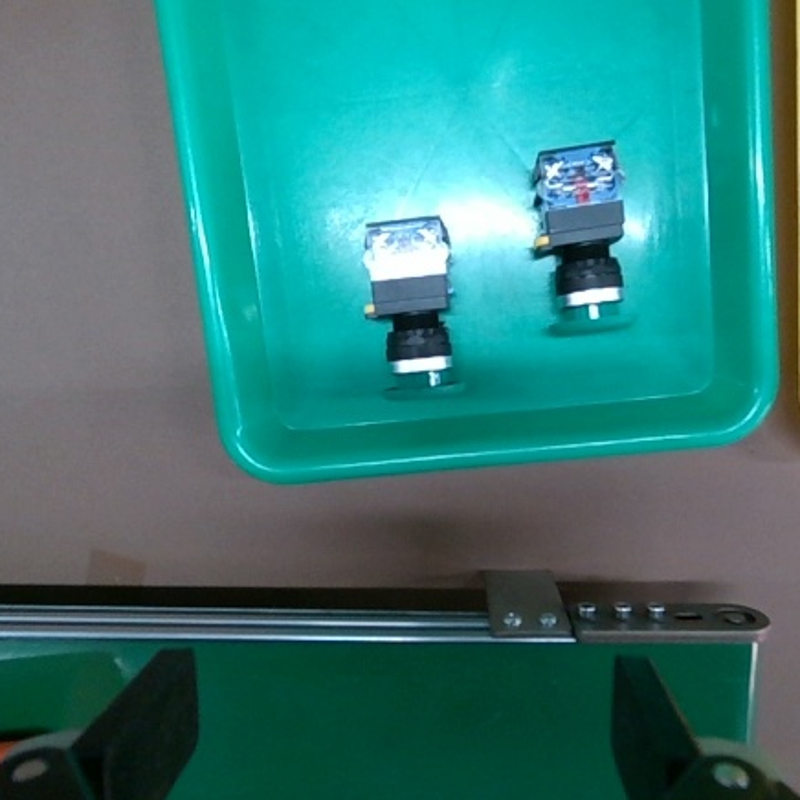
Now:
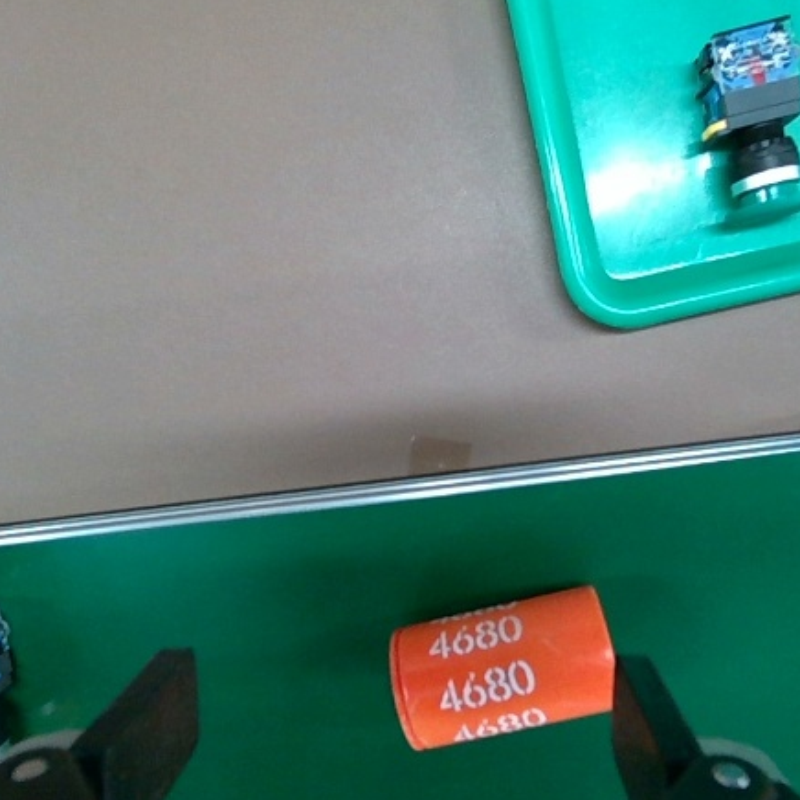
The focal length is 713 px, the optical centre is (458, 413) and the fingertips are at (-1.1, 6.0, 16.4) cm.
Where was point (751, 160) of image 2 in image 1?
[400, 346]
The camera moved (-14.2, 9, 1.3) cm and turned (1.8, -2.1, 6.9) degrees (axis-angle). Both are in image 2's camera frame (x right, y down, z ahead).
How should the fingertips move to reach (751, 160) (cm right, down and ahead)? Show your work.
Same point in image 1: (400, 346)
Lens distortion: small
With the camera's turn undone = (400, 346) rotated by (-1.8, 2.1, -6.9) degrees = (420, 374)
Disparity in x = 420 - 751 = -331 px
Pixels from centre = 420 - 458 = -38 px
Depth = (focal length · move right - pixels from centre · move ahead) / disparity = (713 · (-14.2) - (-38) · 1.3) / (-331) = (-10124.6 - (-49.4)) / (-331) = -10075.2 / (-331) = 30.4 cm
Right of the camera ≈ 12.7 cm
Down from the camera ≈ -11.0 cm
From the fingertips = (right, down, depth) - fingertips = (12.7, -11.0, 30.4) - (-1.1, 6.0, 16.4) = (13.8, -17.0, 14.0) cm
Would closing now pinch that exact spot? no
